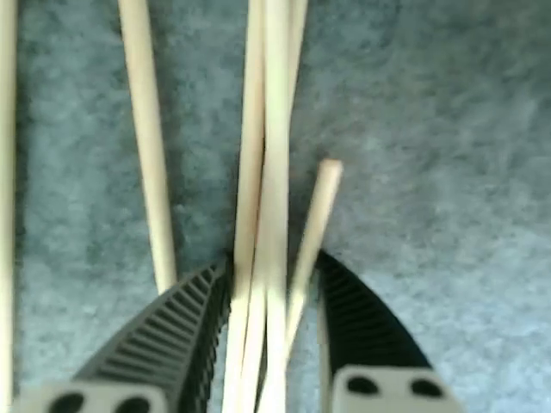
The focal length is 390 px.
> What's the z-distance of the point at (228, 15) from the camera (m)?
0.104m.
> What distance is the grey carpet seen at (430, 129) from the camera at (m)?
0.115m.
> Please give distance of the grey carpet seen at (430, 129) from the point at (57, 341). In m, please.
0.145m.
